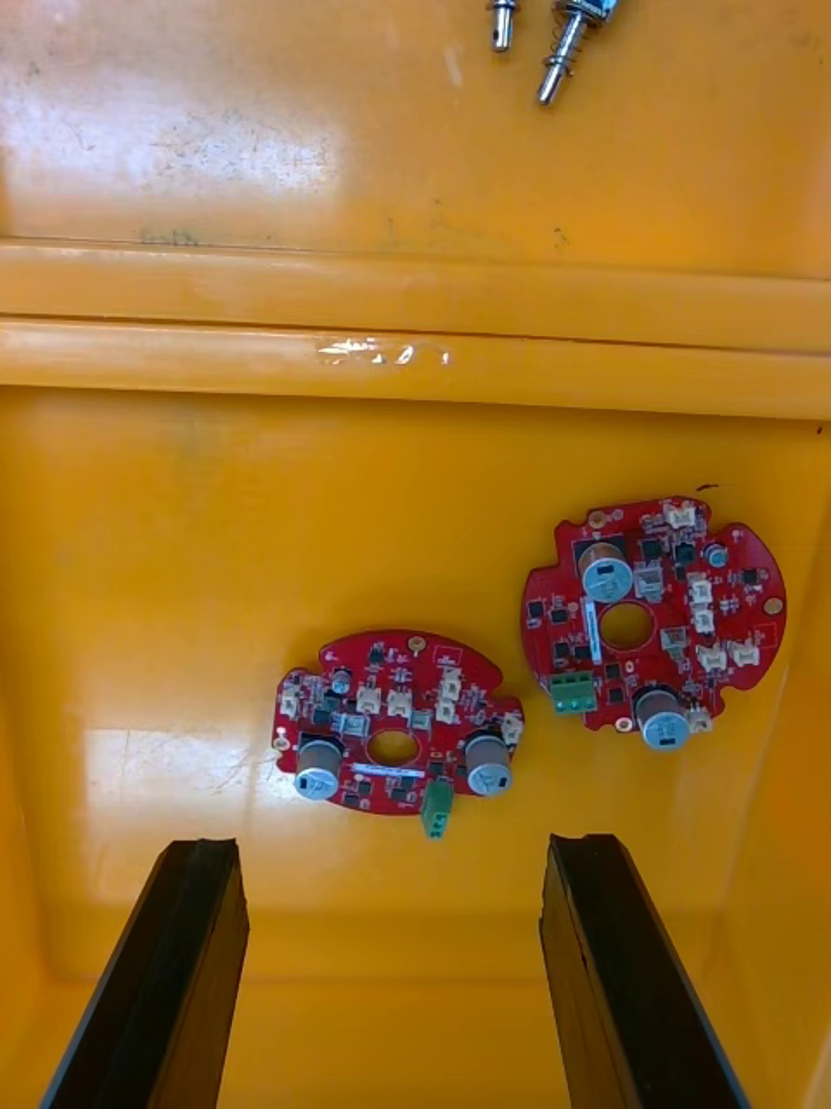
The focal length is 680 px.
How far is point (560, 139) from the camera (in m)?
0.200
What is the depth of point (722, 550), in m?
0.225
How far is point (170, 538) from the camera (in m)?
0.238
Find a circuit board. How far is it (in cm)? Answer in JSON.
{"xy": [708, 614], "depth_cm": 23.1}
